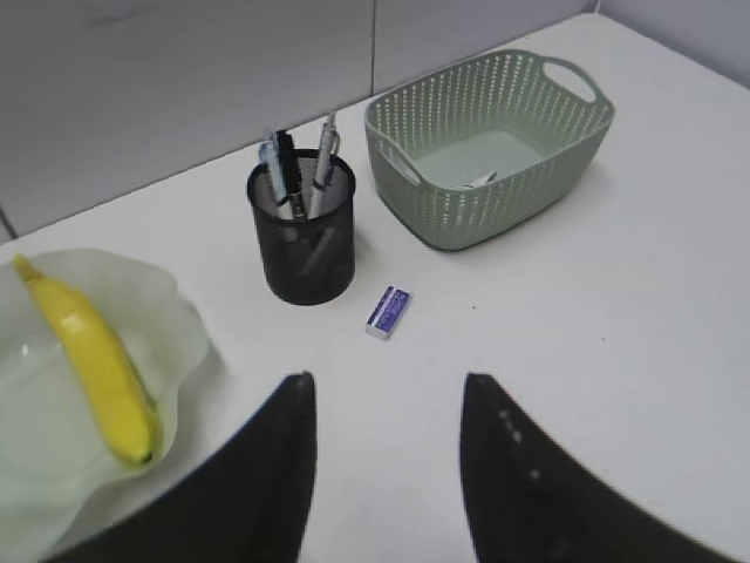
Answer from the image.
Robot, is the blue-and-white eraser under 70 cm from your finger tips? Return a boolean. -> True
